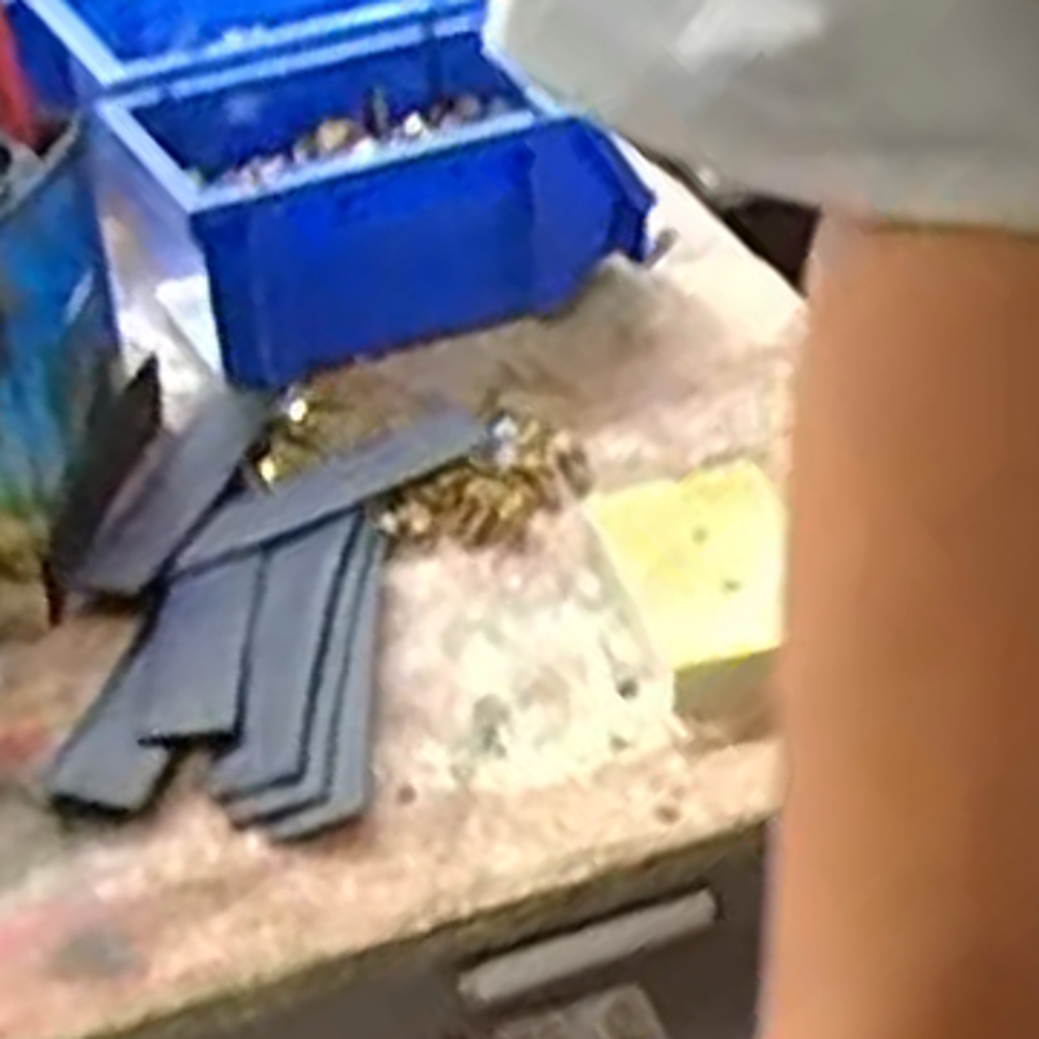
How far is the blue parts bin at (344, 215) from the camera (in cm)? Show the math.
Edge pixels: (160, 268), (609, 134)
Physical size ≈ 15.6 cm
Apparent size = sqrt((609 - 160)^2 + (268 - 134)^2) = 469 px
Focal length ≈ 2050 px
Distance = focal length * physical size / apparent size = 2050 * 15.6 / 469 = 68.2 cm
